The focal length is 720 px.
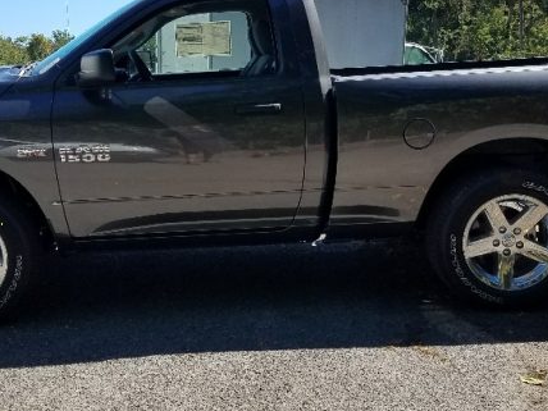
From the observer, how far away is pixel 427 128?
4282 mm

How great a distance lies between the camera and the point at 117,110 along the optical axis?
13.5 feet

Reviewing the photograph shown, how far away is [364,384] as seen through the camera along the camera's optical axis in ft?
11.6

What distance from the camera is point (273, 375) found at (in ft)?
11.9

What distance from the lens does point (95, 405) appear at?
336 cm

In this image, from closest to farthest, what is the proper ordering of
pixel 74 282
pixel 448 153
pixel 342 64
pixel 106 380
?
pixel 106 380 → pixel 448 153 → pixel 74 282 → pixel 342 64

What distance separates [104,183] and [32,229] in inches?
20.1

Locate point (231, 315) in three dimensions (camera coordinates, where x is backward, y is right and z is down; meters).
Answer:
(-4.44, -0.26, 0.66)

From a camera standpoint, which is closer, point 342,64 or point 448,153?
point 448,153

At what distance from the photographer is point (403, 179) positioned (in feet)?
14.2

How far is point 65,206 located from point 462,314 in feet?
8.04

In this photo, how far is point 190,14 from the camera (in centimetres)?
436

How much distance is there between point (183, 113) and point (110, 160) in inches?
19.7

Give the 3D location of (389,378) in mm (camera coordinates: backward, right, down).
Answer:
(-3613, 561, 836)

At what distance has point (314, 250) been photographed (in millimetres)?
5933

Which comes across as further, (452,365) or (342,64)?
(342,64)

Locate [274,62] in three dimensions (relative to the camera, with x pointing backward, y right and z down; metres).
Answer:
(-4.29, 0.00, -0.86)

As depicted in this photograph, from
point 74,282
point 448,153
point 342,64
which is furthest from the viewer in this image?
point 342,64

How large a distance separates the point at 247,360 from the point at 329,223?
1.04 m

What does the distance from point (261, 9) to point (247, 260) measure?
6.72 feet

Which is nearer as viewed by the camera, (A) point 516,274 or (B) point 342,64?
(A) point 516,274

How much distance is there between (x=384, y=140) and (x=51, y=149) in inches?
75.7

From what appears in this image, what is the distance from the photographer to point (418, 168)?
14.2ft
